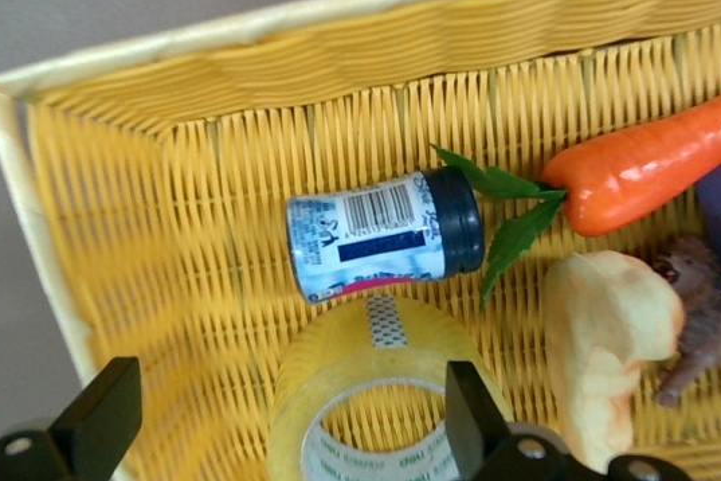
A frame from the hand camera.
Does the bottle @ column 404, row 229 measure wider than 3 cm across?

Yes

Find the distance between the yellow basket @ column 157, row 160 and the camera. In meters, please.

0.244 m

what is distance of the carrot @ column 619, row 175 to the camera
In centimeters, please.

21.5 cm

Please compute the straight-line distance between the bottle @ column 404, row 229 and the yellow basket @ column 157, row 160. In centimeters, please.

12.0 cm

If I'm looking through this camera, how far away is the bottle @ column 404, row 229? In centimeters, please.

21.0 cm

